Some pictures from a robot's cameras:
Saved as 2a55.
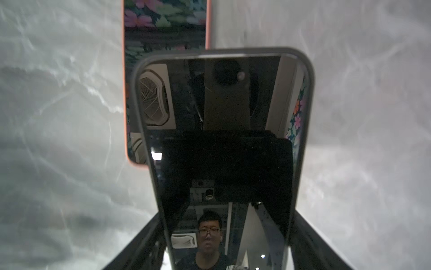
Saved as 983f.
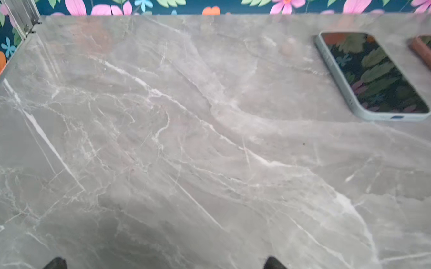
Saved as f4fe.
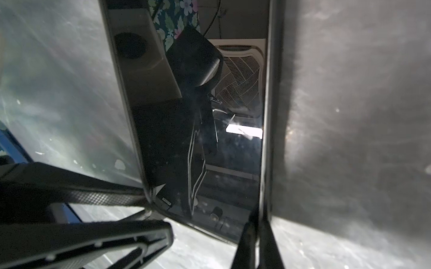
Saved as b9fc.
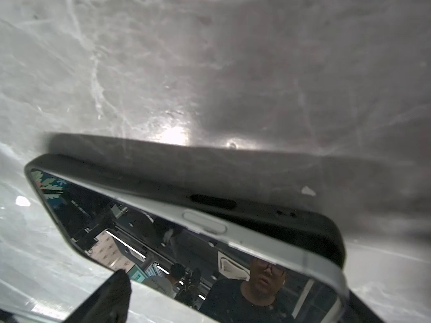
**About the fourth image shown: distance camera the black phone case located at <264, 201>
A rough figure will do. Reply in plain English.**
Seen from the camera, the black phone case located at <264, 201> lies at a depth of 10 cm.

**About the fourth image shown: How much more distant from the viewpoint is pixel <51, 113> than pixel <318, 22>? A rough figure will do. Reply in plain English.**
The depth of pixel <51, 113> exceeds that of pixel <318, 22> by 4 cm.

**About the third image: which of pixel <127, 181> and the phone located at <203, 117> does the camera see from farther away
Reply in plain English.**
Between the phone located at <203, 117> and pixel <127, 181>, the one that lies farther from the camera is pixel <127, 181>.

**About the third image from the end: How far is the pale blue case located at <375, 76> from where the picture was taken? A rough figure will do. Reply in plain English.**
From where the picture was taken, the pale blue case located at <375, 76> is about 33 cm away.

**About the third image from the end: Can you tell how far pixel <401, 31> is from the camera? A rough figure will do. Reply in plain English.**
The estimated depth of pixel <401, 31> from the camera is 43 cm.

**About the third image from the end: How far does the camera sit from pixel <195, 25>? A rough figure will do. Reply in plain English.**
Pixel <195, 25> lies at roughly 38 cm from the camera.

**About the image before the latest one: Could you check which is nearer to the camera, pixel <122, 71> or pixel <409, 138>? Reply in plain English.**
Between pixel <122, 71> and pixel <409, 138>, the one more in the foreground is pixel <409, 138>.

